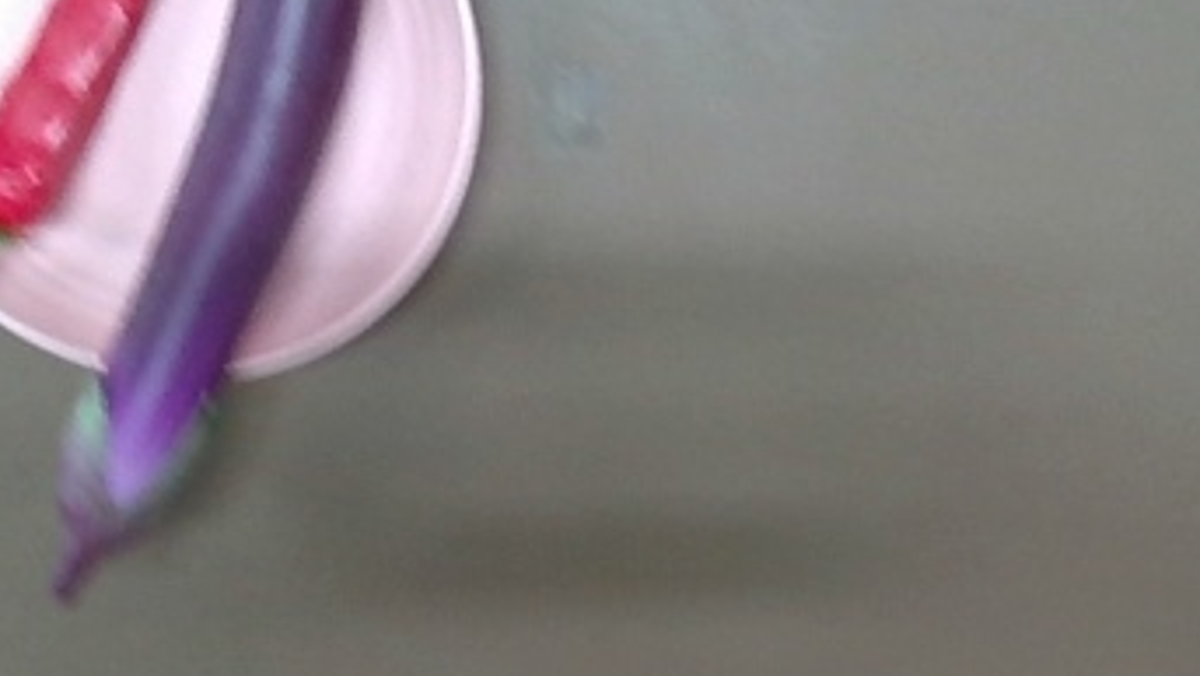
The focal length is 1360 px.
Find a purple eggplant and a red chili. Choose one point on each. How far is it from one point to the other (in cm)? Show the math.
Purple eggplant: at (131, 446), depth ~ 42.5 cm
Red chili: at (15, 166), depth ~ 42.9 cm
Difference across the image ~ 9.7 cm
Depth difference = 42.9 - 42.5 = 0.4 cm
Total distance = sqrt(difference across the image**2 + depth difference**2) = sqrt(9.7**2 + 0.4**2) = 9.7 cm
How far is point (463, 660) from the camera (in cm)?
51.5
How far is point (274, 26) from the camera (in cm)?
41.5
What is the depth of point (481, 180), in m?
0.469
